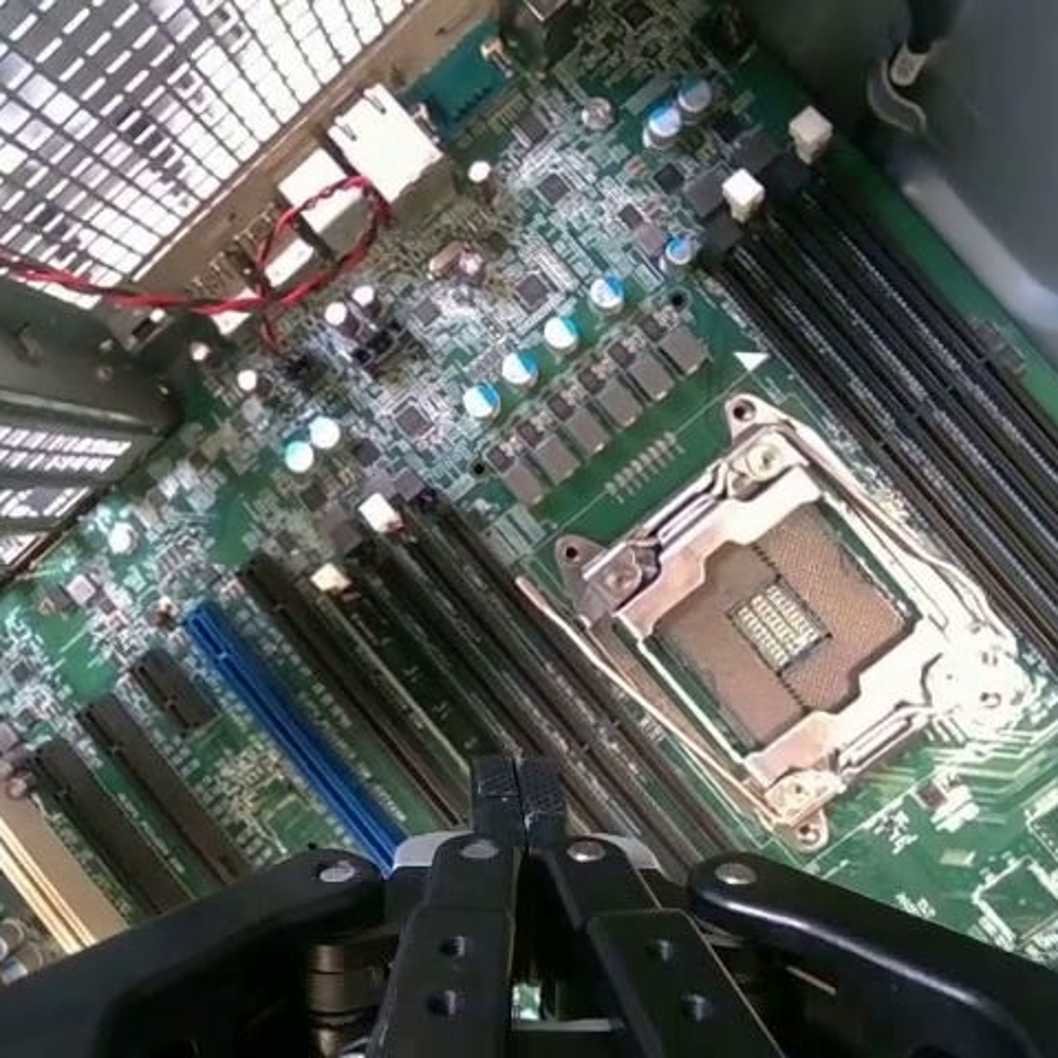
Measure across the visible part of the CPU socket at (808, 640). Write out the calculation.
Physical span ≈ 8.2 cm
Edge pixels: (671, 503), (908, 740)
Apparent span = sqrt((908 - 671)^2 + (740 - 503)^2) = 335 px
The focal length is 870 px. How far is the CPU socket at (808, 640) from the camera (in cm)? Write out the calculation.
Depth = focal length * physical span / apparent span = 870 * 8.2 / 335 = 21.3 cm
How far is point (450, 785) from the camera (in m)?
0.23
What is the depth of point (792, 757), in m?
0.21
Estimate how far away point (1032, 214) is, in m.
0.19
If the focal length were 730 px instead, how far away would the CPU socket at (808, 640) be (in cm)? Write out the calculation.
Depth = focal length * physical span / apparent span = 730 * 8.2 / 335 = 17.9 cm
